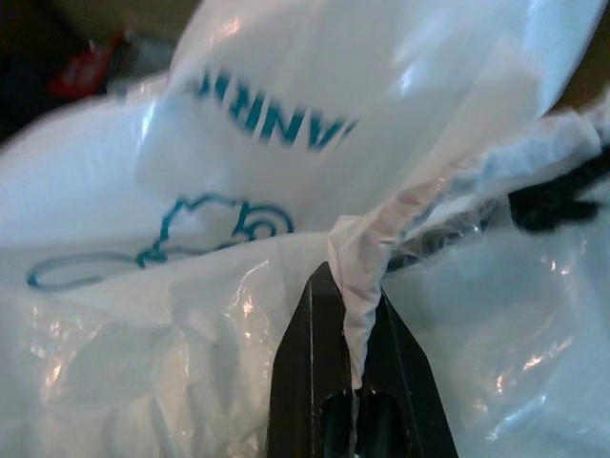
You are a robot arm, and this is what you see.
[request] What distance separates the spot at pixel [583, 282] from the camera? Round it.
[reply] 10 centimetres
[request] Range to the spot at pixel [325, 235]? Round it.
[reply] 11 centimetres
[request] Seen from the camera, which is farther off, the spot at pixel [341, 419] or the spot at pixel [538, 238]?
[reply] the spot at pixel [538, 238]
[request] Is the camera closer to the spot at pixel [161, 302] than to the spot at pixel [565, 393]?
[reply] no
